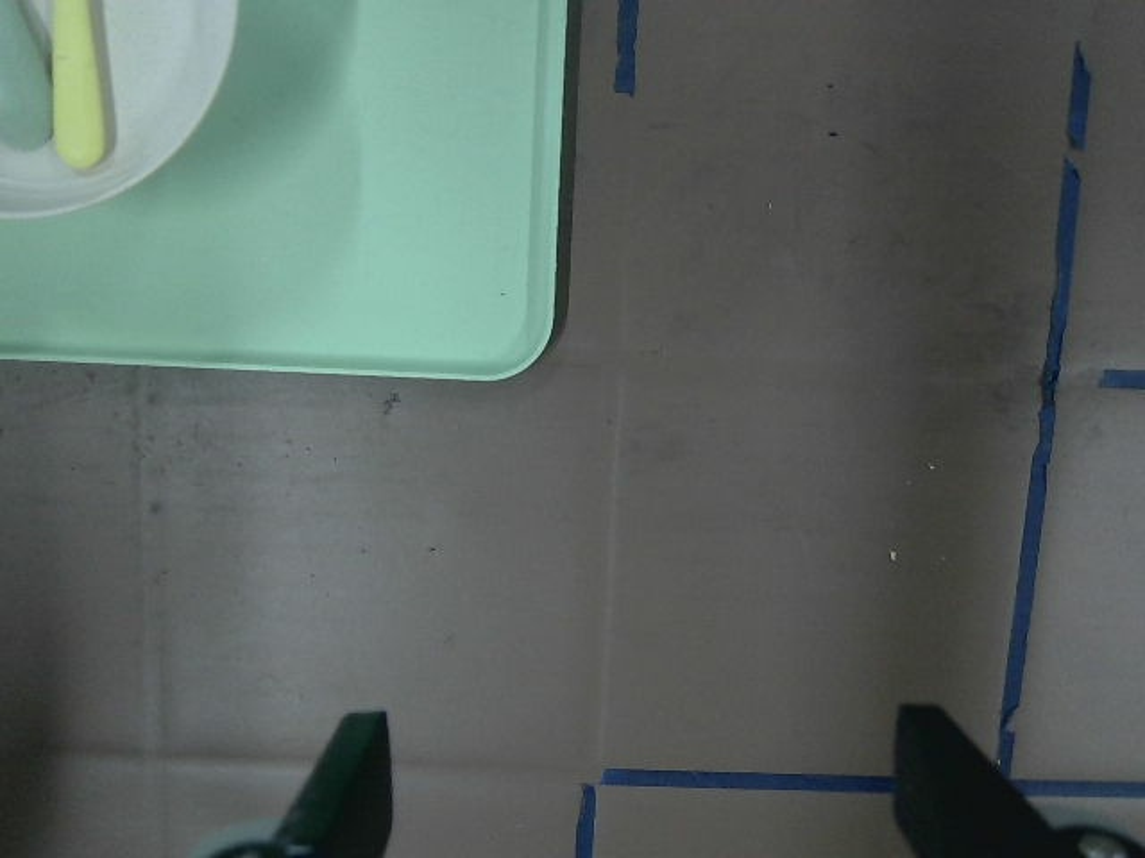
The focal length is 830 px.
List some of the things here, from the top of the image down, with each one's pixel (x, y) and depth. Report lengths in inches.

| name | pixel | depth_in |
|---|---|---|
| white plate | [167, 59] | 16.1 |
| grey-green object | [25, 90] | 16.1 |
| yellow plastic utensil | [79, 109] | 15.9 |
| light green tray | [369, 186] | 16.6 |

